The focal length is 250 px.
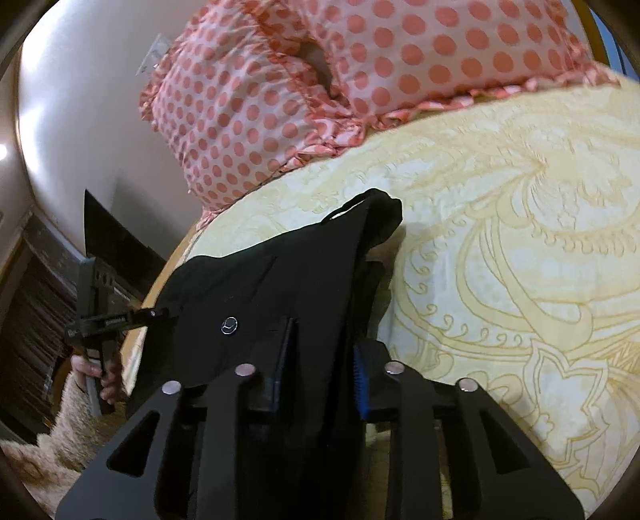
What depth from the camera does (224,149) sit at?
431 millimetres

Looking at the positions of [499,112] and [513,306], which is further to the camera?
[499,112]

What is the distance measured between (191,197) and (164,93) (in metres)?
0.436

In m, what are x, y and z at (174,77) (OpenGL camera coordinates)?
(-0.322, 0.407, -0.360)

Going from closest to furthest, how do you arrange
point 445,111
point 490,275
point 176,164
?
point 490,275 < point 445,111 < point 176,164

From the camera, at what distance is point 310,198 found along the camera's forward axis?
0.286m

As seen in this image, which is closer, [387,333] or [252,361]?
[252,361]

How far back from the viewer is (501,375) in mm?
70

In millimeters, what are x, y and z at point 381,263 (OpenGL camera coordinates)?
(38, -2, -147)

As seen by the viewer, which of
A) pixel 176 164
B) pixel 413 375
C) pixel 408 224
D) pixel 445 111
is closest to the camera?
pixel 413 375

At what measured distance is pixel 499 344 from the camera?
0.078 metres

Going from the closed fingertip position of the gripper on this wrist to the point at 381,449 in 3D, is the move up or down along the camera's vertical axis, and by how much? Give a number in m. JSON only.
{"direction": "down", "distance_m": 0.044}

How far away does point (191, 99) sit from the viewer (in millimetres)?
386

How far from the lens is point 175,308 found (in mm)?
258

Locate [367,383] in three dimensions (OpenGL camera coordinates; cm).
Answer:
(1.5, -3.9, -7.1)

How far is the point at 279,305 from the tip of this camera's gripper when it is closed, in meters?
0.030

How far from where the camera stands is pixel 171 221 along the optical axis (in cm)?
93.3

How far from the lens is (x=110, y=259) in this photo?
3.446 feet

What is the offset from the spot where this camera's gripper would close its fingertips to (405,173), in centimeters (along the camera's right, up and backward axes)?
(7.5, 11.4, -7.1)

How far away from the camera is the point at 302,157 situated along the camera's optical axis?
37.7 cm

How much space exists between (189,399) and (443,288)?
12.1 centimetres

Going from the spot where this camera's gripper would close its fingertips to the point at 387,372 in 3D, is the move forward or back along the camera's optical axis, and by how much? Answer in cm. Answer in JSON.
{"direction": "back", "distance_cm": 5.5}

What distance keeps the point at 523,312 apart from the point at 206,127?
0.549 metres

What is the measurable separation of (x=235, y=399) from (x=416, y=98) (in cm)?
34.8

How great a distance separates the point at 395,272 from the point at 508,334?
7.6cm

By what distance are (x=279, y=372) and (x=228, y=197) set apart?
518 millimetres

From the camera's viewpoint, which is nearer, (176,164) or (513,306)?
(513,306)
